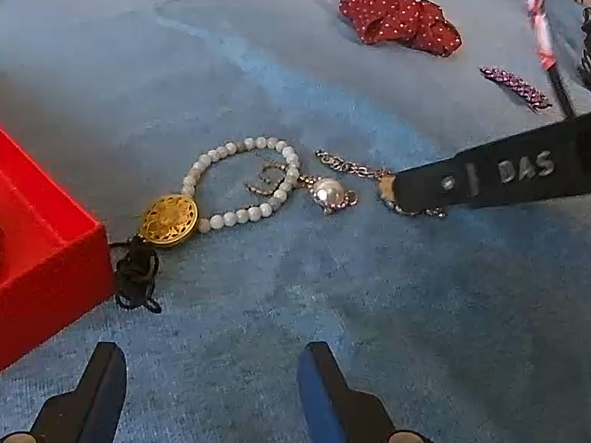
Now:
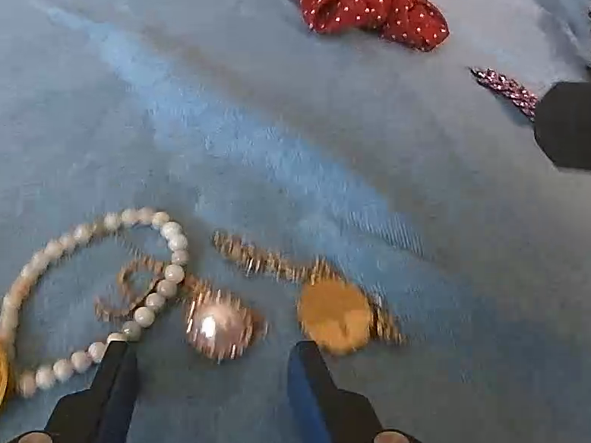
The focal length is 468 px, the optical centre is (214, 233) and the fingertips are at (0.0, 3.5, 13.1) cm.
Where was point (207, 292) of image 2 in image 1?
[317, 181]
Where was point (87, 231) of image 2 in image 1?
[234, 146]
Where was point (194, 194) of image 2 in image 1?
[300, 131]
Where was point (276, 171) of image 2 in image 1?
[352, 121]
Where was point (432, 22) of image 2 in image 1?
[449, 34]
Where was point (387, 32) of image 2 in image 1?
[416, 42]
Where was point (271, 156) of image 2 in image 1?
[347, 112]
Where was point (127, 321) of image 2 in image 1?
[270, 197]
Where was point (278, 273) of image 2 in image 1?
[360, 173]
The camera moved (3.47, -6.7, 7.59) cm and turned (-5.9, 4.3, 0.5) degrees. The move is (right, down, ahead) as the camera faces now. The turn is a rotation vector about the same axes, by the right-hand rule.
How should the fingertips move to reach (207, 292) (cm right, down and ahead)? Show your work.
Match in image 1: (317, 181)
Lens distortion: small
Without the rotation = (317, 181) rotated by (5.9, -4.3, -0.5) degrees = (281, 132)
Shift in y = 132 − 292 = -160 px
Pixels from centre = 132 − 233 = -101 px
Depth = (focal length × move down − pixels from centre × move ahead) / shift = (468 × (-6.7) − (-101) × 7.59) / (-160) = (-3135.6 − (-766.59)) / (-160) = -2369.01 / (-160) = 14.8 cm
Right of the camera = (x − centre x) × depth / focal length = (207 − 214) × 14.8 / 468 = -0.2 cm
Down from the camera = (y − centre y) × depth / focal length = (292 − 233) × 14.8 / 468 = 1.9 cm
From the fingertips = (right, down, depth) − fingertips = (-0.2, 1.9, 14.8) − (0.0, 3.5, 13.1) = (-0.2, -1.6, 1.7) cm
Between the fingers? no
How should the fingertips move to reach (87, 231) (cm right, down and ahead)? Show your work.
Match in image 1: (234, 146)
Lens distortion: small
Without the rotation = (234, 146) rotated by (5.9, -4.3, -0.5) degrees = (198, 95)
Shift in y = 95 − 231 = -136 px
Pixels from centre = 95 − 233 = -138 px
Depth = (focal length × move down − pixels from centre × move ahead) / shift = (468 × (-6.7) − (-138) × 7.59) / (-136) = (-3135.6 − (-1047.42)) / (-136) = -2088.18 / (-136) = 15.4 cm
Right of the camera = (x − centre x) × depth / focal length = (87 − 214) × 15.4 / 468 = -4.2 cm
Down from the camera = (y − centre y) × depth / focal length = (231 − 233) × 15.4 / 468 = -0.1 cm
From the fingertips = (right, down, depth) − fingertips = (-4.2, -0.1, 15.4) − (0.0, 3.5, 13.1) = (-4.2, -3.6, 2.3) cm
Between the fingers? no
